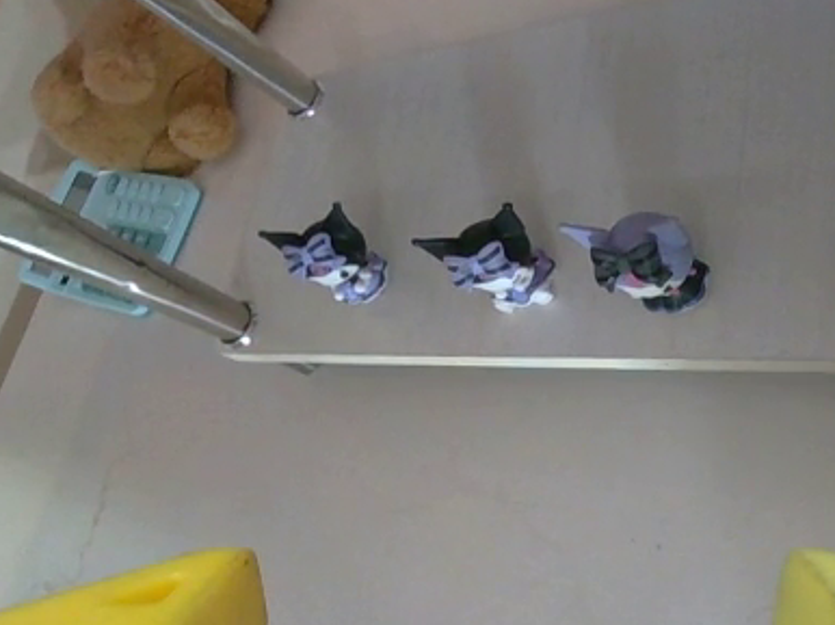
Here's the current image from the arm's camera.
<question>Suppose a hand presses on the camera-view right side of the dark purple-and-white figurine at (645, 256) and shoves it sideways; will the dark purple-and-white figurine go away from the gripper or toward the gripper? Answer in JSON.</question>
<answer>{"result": "toward the gripper"}</answer>
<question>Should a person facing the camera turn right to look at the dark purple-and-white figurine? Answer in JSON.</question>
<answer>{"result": "no"}</answer>
